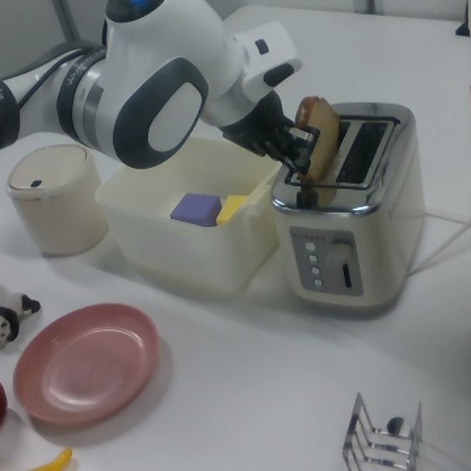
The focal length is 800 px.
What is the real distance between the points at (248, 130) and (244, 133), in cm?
0.6
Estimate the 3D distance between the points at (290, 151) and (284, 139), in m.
0.044
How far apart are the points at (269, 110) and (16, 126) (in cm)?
26.7
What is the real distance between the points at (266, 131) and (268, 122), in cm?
1.2
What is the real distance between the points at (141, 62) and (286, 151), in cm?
27.1
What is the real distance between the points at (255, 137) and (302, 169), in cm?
13.3
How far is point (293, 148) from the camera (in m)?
0.953
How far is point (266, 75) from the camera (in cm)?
81.0
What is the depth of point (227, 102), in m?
0.808
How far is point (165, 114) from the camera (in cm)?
72.7
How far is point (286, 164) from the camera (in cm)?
97.9
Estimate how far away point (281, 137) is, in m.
0.894
